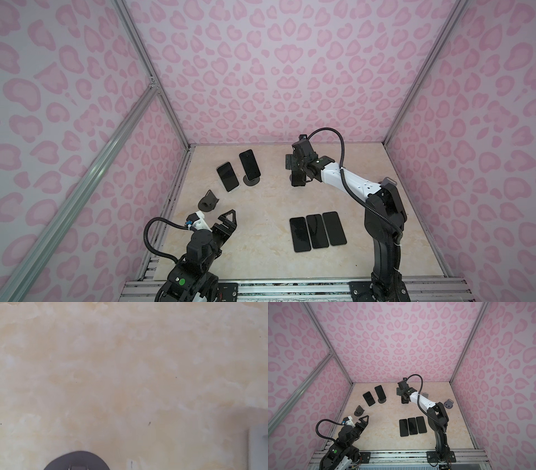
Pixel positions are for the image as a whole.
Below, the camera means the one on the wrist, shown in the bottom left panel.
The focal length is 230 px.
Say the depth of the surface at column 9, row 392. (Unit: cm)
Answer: Approximately 25.2 centimeters.
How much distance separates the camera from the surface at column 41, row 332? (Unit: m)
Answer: That's 0.291 meters.
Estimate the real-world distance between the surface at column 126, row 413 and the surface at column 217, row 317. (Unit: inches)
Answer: Approximately 7.0 inches.
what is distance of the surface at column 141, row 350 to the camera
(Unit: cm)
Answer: I'd estimate 31.3 centimeters.
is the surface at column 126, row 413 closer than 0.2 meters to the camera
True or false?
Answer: False.
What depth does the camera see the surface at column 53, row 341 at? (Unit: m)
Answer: About 0.291 meters.
